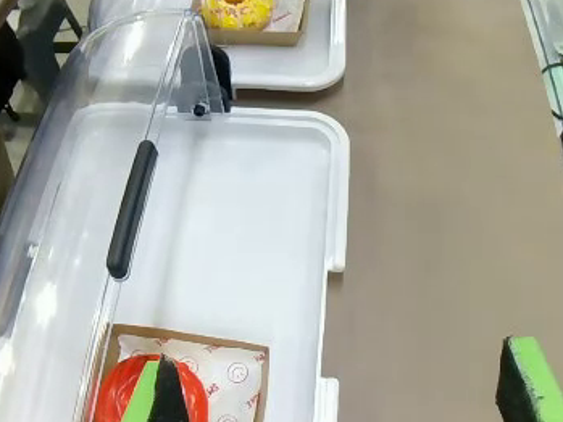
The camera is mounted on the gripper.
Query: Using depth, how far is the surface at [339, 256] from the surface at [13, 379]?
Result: 29.8 centimetres
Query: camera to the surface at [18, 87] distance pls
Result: 170.3 centimetres
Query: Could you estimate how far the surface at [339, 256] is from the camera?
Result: 51.7 centimetres
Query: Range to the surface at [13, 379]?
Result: 42.5 centimetres
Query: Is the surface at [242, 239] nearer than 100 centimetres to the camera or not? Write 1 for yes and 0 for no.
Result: 1
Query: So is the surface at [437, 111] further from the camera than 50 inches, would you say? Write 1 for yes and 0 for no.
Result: 0
